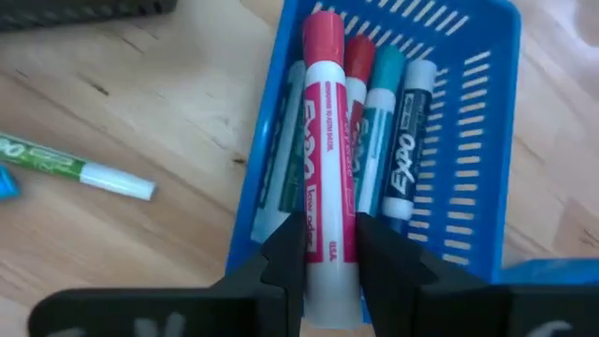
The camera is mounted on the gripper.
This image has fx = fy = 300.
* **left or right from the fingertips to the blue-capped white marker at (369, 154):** right
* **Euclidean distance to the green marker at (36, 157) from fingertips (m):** 0.124
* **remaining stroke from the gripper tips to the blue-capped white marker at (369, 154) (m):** 0.057
